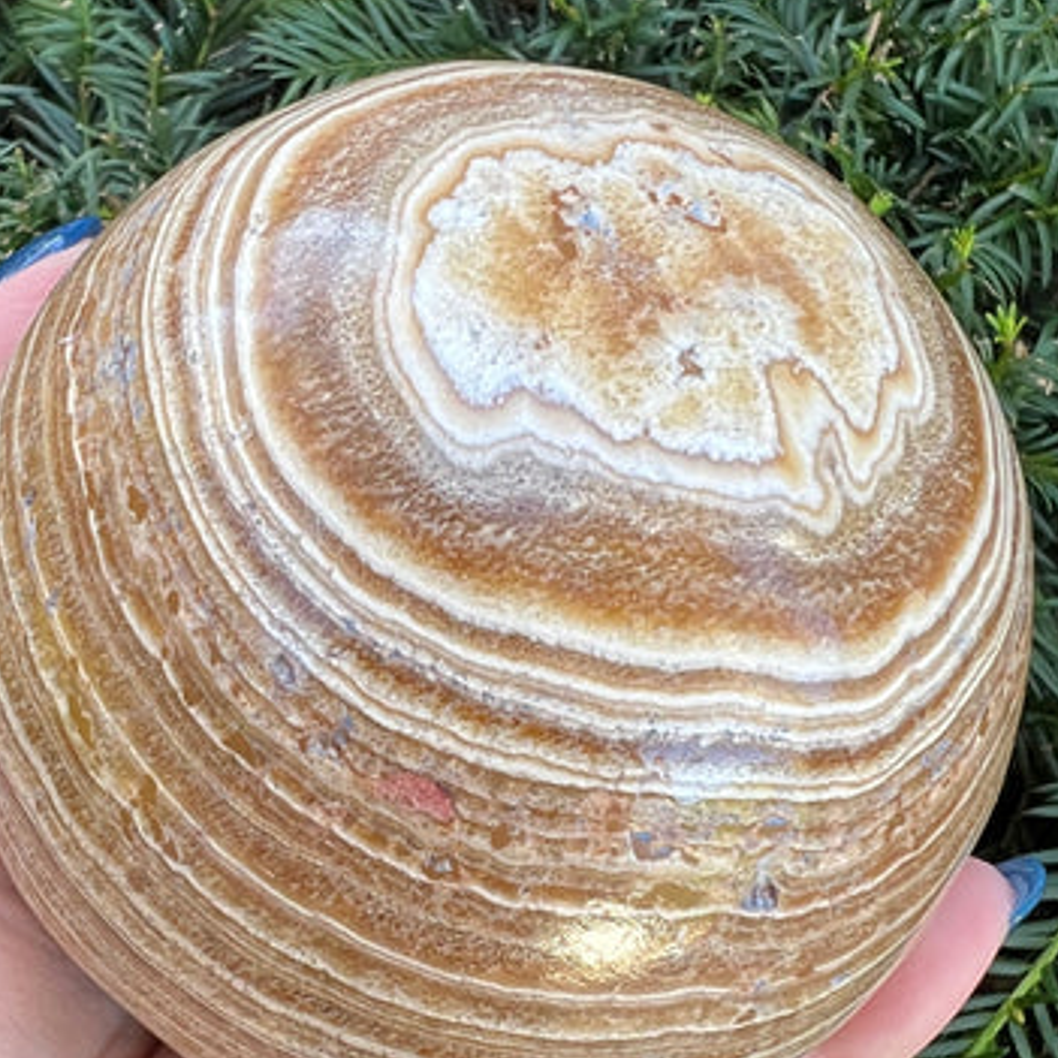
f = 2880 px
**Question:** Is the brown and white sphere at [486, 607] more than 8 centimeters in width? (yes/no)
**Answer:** yes

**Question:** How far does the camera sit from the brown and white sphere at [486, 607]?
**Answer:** roughly 28 centimeters

